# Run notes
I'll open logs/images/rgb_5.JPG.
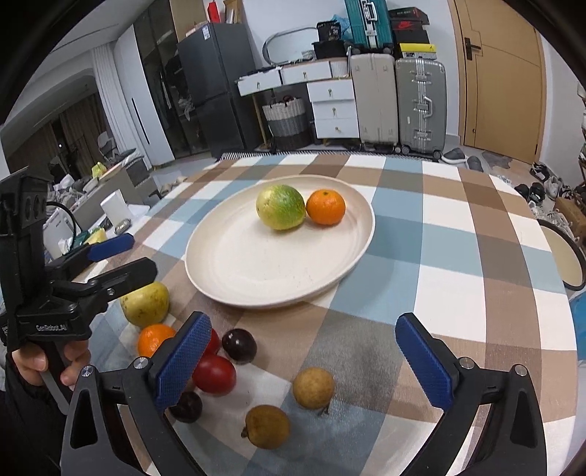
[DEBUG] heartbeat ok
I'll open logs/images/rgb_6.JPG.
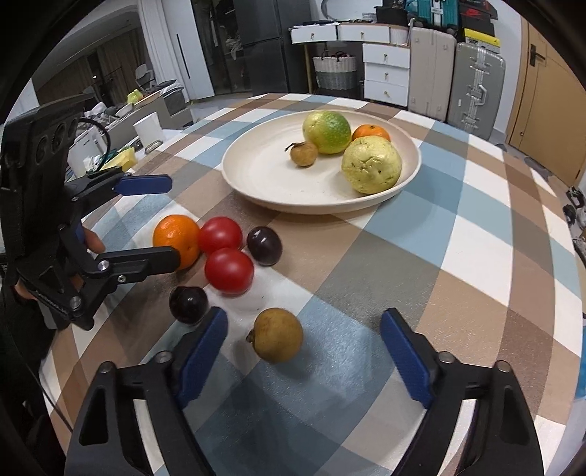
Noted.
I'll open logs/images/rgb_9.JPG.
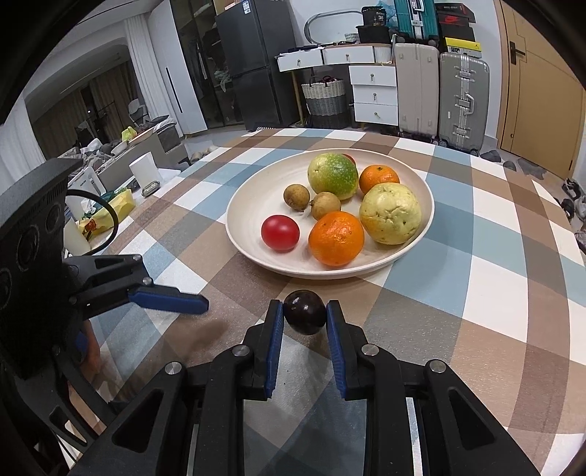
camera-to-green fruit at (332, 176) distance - 0.19 meters
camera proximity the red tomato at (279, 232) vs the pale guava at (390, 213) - the pale guava
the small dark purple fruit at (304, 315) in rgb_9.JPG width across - 0.02 meters
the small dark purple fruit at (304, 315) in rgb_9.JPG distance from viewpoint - 0.11 meters
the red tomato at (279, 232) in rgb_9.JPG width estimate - 0.03 meters
